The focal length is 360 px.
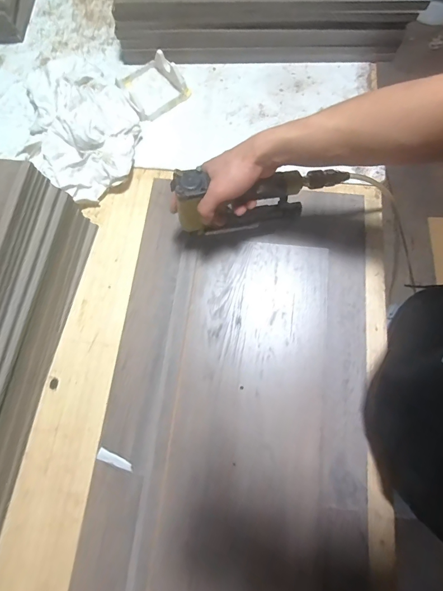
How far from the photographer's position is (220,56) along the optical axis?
66.0 cm

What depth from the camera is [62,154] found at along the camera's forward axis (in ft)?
2.013

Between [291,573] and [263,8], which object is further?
[263,8]

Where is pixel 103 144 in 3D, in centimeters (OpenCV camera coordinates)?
(-20.6, -26.6, 60.4)

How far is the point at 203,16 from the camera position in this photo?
22.76 inches

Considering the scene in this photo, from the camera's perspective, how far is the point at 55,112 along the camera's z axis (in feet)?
2.036

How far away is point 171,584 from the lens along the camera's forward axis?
48.1 centimetres

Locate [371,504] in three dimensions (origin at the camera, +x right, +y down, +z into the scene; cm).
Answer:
(19.8, 27.1, 51.1)

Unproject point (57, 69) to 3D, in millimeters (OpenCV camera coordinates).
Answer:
(-326, -451, 668)

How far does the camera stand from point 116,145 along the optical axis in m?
0.605

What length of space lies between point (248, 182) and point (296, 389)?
0.298 m

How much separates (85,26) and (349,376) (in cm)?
86.7

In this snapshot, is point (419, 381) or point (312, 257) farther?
point (312, 257)

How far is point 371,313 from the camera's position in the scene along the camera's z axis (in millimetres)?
554

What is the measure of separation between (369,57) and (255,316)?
1.843 feet

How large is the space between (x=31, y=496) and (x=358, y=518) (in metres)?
0.434

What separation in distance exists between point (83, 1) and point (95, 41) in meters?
0.124

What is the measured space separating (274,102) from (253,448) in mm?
588

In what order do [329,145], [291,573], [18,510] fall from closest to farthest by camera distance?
[329,145] < [291,573] < [18,510]

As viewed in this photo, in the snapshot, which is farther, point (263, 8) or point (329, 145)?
point (263, 8)

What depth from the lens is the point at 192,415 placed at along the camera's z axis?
0.515m

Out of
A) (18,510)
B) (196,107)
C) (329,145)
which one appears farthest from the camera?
(196,107)

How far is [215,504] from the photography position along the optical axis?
48.9cm
